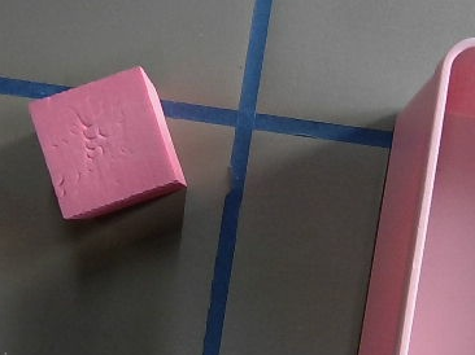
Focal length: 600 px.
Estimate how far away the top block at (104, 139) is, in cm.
30.2
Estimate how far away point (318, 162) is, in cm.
35.5
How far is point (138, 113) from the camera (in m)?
0.299
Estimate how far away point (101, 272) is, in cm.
35.4
